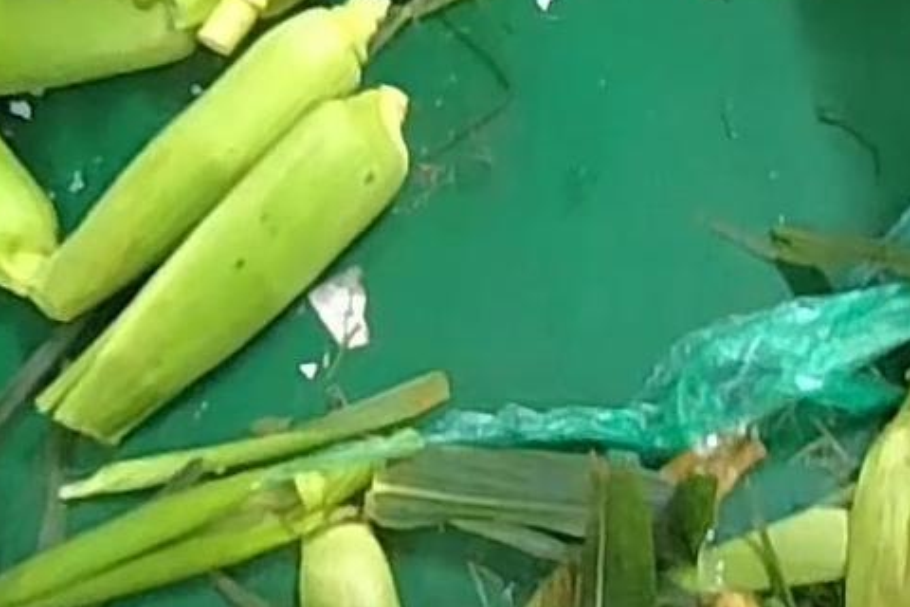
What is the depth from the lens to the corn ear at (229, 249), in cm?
58.5
